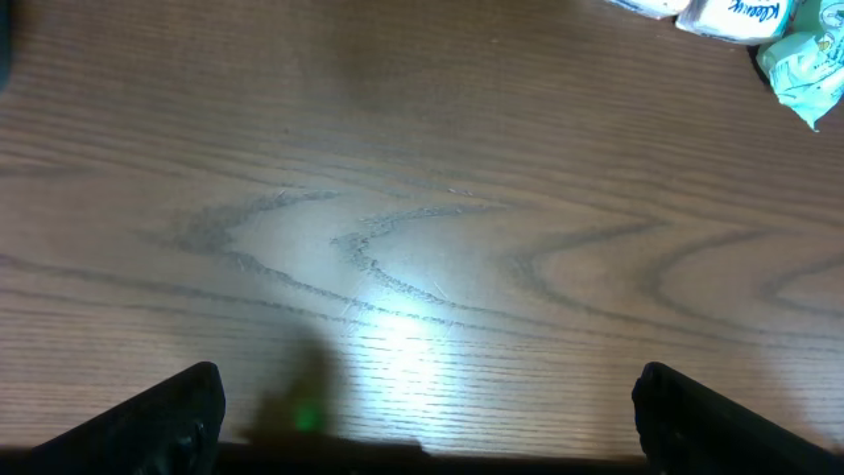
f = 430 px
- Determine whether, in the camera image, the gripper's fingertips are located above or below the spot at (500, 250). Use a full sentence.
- The gripper's fingertips appear below the spot at (500, 250) in the camera image.
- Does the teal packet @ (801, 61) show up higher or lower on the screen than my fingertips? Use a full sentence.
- In the picture, the teal packet @ (801, 61) appears higher than the fingertips.
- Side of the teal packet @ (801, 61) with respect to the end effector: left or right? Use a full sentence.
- Relative to the gripper, the teal packet @ (801, 61) is on the right.
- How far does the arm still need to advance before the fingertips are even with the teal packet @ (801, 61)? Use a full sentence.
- Only counting the approach direction, the teal packet @ (801, 61) is forward of the fingertip plane by 19.6 cm.
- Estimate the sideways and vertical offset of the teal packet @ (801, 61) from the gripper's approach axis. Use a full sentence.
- The in-plane displacement from the gripper axis to the teal packet @ (801, 61) amounts to 21.9 cm to the right and 5.6 cm up.
